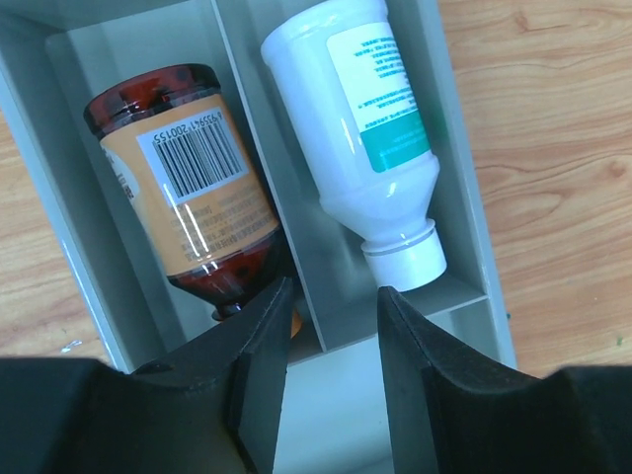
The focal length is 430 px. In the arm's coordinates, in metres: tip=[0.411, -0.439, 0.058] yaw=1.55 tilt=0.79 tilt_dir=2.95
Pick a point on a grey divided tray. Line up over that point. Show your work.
Grey divided tray: pixel (61, 48)
Going straight down, the gripper lands at: (319, 275)
Error right in the image: about -0.100 m
Error up in the image: about 0.087 m
Image right, in the arm's axes = (cos(yaw), sin(yaw)) = (cos(1.55), sin(1.55)) = (0.021, 1.000)
Image up, in the arm's axes = (-sin(yaw), cos(yaw)) = (-1.000, 0.021)
Move = error right * image right + error up * image up = -0.100 * (0.021, 1.000) + 0.087 * (-1.000, 0.021) = (-0.089, -0.098) m
Goal = tip + move = (0.411, -0.439) + (-0.089, -0.098) = (0.322, -0.537) m
Distance to move = sqrt((-0.089)^2 + (-0.098)^2) = 0.132 m
Lined up before moving (within 0.02 m)? 0.132 >= 0.02, so no
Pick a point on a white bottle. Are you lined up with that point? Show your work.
White bottle: pixel (332, 56)
Going straight down, the gripper lands at: (319, 275)
Error right in the image: about -0.004 m
Error up in the image: about 0.078 m
Image right, in the arm's axes = (cos(yaw), sin(yaw)) = (cos(1.55), sin(1.55)) = (0.021, 1.000)
Image up, in the arm's axes = (-sin(yaw), cos(yaw)) = (-1.000, 0.021)
Move = error right * image right + error up * image up = -0.004 * (0.021, 1.000) + 0.078 * (-1.000, 0.021) = (-0.078, -0.002) m
Goal = tip + move = (0.411, -0.439) + (-0.078, -0.002) = (0.333, -0.441) m
Distance to move = sqrt((-0.078)^2 + (-0.002)^2) = 0.078 m
Lined up (within 0.02 m)? 0.078 >= 0.02, so no
